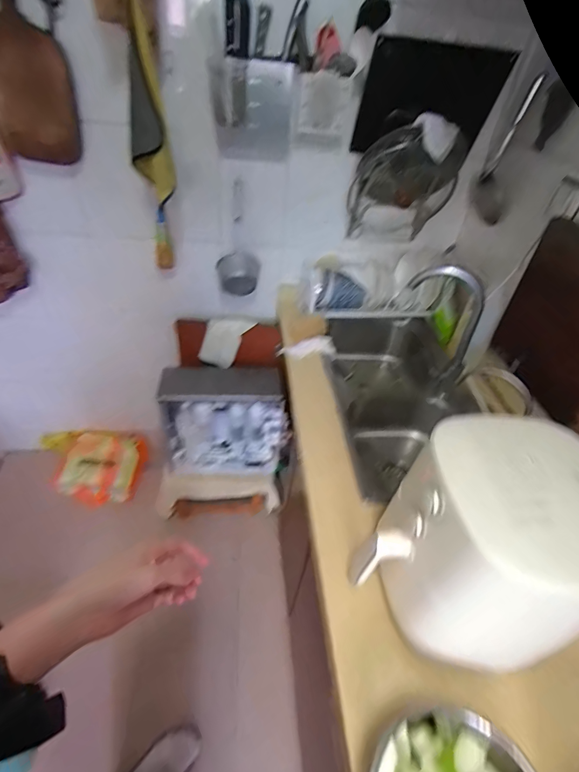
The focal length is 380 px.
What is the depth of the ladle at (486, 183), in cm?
98.0
